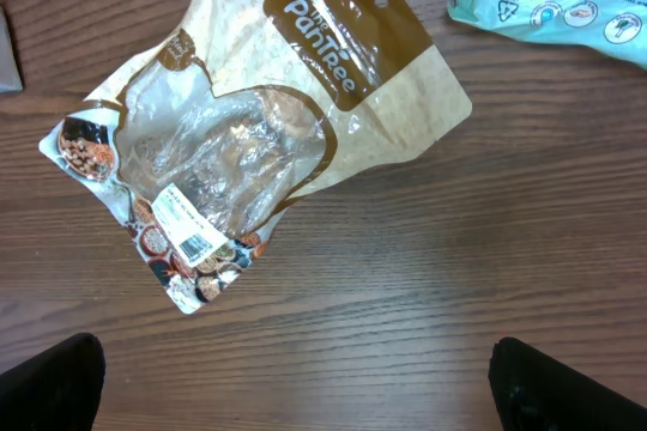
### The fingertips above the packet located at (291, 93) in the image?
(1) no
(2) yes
1

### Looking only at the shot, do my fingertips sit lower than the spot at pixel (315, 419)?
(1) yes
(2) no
2

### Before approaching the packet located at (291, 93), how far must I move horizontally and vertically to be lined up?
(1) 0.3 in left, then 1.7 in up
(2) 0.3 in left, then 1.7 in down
1

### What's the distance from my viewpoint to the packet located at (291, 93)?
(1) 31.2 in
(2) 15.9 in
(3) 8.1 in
3

